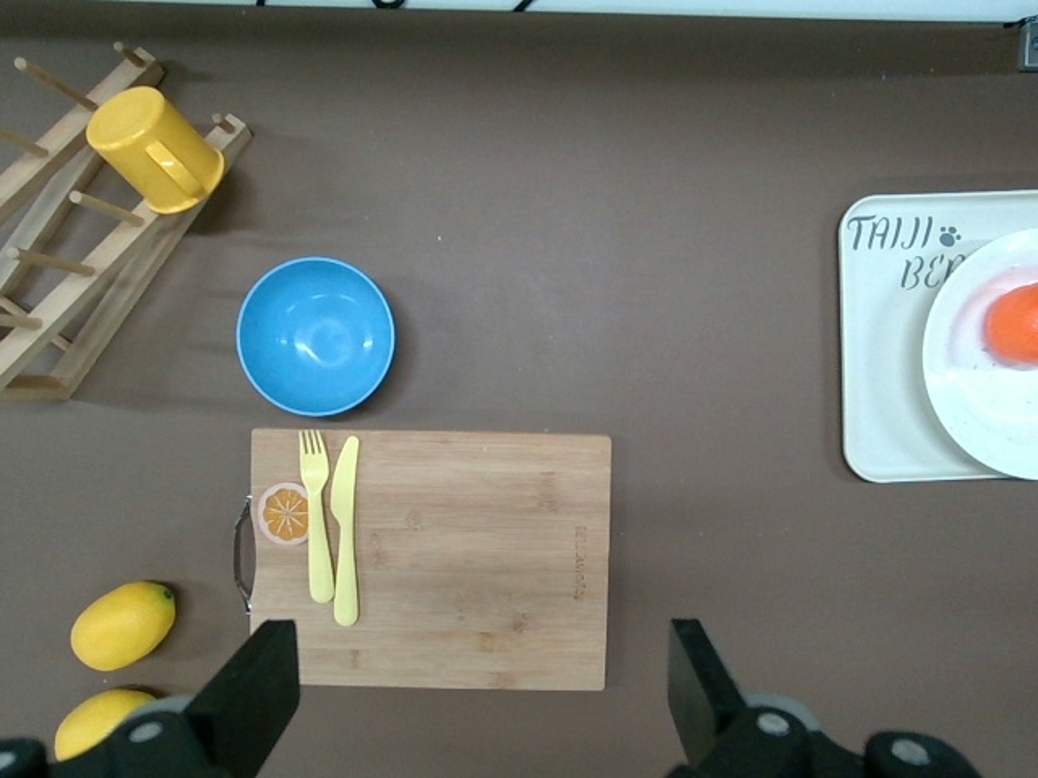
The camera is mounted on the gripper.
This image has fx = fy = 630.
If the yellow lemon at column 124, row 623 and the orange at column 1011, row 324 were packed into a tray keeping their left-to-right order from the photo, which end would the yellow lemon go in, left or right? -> Left
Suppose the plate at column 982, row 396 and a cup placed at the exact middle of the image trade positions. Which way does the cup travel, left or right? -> Right
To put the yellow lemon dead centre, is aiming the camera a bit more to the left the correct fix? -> Yes
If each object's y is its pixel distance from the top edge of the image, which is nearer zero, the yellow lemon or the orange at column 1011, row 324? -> The orange
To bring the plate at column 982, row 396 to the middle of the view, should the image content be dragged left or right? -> Left
